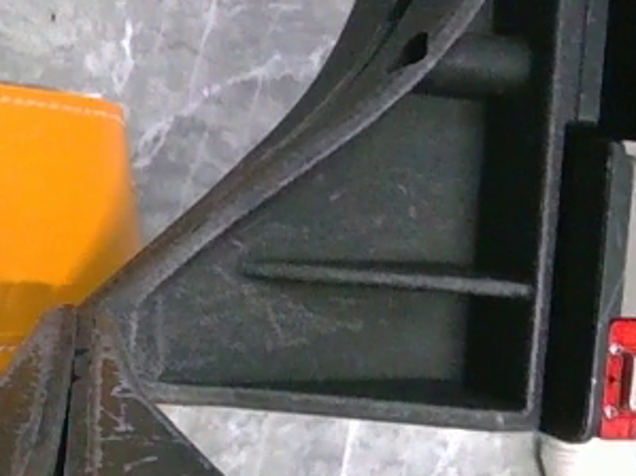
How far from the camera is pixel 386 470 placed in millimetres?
297

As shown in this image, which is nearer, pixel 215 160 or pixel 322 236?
pixel 322 236

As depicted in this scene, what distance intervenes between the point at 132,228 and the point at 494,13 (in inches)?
3.05

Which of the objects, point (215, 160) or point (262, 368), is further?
point (215, 160)

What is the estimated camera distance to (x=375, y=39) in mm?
181

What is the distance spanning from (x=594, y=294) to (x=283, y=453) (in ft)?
0.39

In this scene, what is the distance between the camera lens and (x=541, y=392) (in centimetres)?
16.6

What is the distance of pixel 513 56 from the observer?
0.17 metres

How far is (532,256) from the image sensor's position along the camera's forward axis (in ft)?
0.54

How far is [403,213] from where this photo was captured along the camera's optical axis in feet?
0.56

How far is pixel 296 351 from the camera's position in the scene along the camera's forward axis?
162mm

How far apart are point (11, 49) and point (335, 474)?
153mm

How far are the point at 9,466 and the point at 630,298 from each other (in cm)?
11.3

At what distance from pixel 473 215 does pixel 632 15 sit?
0.04m

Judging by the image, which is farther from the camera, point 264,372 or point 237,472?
point 237,472

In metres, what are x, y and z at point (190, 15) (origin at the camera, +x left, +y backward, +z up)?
(0.035, -0.245, 0.060)

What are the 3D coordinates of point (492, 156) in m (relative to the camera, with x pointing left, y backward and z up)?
(-0.030, -0.173, 0.015)

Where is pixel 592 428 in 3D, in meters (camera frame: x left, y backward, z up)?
(-0.042, -0.160, -0.030)

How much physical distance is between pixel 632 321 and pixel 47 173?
0.10 m

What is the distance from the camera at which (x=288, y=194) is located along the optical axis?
16.1cm

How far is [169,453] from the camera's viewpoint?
8.8cm
